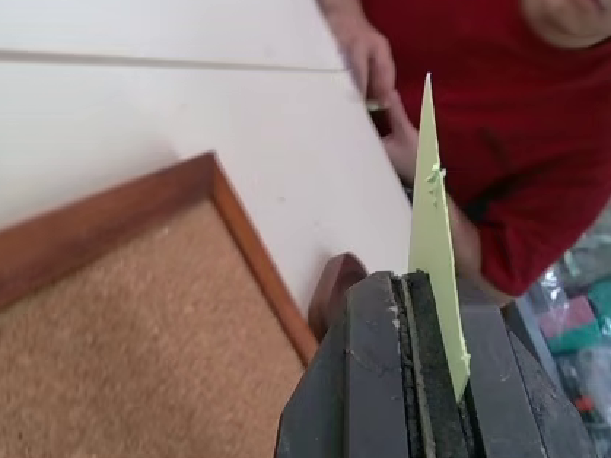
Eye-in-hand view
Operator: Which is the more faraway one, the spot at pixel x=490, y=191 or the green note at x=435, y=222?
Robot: the spot at pixel x=490, y=191
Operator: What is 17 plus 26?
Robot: 43
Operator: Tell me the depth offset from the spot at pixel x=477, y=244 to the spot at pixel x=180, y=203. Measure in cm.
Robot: about -60.9 cm
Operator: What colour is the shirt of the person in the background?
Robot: The person's shirt is red.
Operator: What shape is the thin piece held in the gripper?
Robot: It is long and narrow, tapering to a point at the top.
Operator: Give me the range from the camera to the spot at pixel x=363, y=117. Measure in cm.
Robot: about 59.4 cm
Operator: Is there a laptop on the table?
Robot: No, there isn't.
